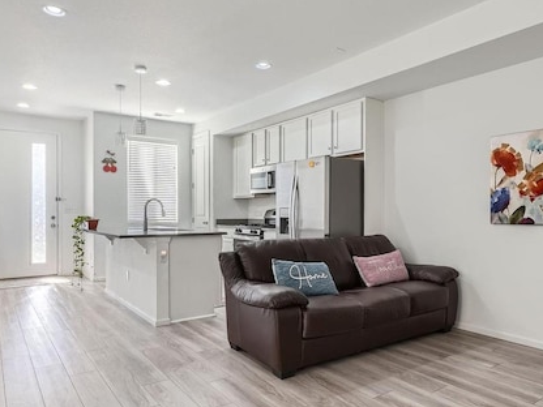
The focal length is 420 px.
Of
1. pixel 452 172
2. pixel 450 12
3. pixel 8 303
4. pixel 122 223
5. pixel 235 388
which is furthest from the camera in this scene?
pixel 122 223

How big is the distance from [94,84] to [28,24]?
1627mm

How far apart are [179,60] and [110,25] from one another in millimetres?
916

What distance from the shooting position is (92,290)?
6.02m

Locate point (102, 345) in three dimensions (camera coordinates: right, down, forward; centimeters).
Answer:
(-144, 122, 360)

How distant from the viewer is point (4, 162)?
273 inches

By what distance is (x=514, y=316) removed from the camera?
363 centimetres

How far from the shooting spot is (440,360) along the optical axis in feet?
10.5

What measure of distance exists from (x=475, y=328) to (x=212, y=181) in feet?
14.8

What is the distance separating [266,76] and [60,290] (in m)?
4.11

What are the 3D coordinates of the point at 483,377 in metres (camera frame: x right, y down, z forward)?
(1.49, 1.23, 2.85)

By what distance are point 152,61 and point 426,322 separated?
379 cm

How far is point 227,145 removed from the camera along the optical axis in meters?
7.14

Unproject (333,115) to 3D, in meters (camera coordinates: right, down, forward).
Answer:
(0.74, -1.03, 5.02)

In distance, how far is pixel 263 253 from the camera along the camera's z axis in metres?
3.60

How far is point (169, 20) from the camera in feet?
11.8

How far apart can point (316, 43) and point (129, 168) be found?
4265 mm

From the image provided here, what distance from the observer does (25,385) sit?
109 inches

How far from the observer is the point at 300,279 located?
3.43 m

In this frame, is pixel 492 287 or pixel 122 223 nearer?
pixel 492 287

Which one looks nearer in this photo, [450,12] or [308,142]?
[450,12]

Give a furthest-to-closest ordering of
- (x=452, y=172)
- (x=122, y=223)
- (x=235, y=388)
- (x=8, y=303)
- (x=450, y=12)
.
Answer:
(x=122, y=223) → (x=8, y=303) → (x=452, y=172) → (x=450, y=12) → (x=235, y=388)

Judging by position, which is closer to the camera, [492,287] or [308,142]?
[492,287]
